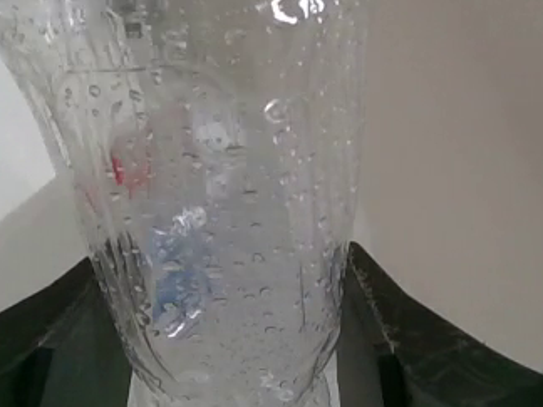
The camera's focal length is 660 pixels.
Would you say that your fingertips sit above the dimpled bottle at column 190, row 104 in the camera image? no
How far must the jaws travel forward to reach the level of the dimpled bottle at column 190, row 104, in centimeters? 1.1
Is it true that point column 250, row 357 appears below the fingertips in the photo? yes
